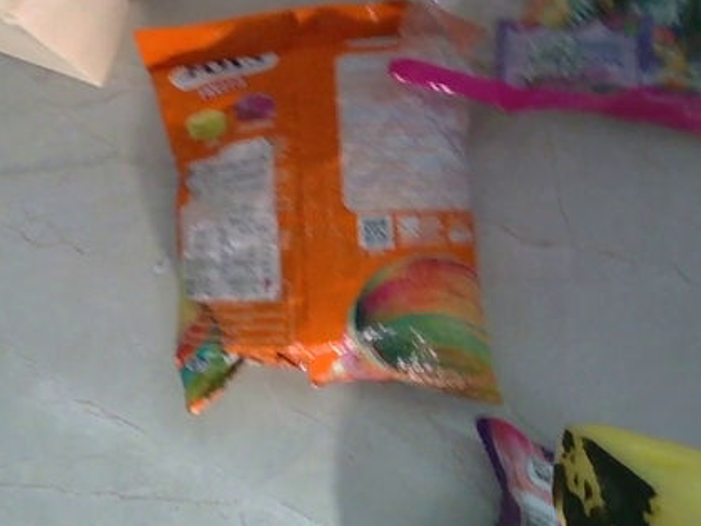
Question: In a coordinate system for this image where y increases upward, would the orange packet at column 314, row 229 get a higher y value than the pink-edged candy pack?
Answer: No.

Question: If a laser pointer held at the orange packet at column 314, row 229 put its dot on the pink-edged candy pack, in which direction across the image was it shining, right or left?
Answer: Right.

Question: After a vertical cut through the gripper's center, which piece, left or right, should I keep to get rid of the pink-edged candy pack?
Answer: Left.

